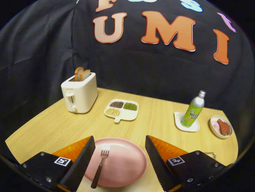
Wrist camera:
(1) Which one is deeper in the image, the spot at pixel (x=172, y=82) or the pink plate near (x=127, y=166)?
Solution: It would be the spot at pixel (x=172, y=82).
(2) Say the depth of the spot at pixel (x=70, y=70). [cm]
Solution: 83.4 centimeters or so.
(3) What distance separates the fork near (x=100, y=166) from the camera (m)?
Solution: Roughly 0.219 meters.
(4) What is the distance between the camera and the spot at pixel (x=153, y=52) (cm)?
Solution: 60.9 centimeters from the camera.
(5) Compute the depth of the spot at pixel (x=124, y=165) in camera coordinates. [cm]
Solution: The depth is 23.5 centimeters.
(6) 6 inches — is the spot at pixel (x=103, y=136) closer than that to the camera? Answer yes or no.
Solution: No.
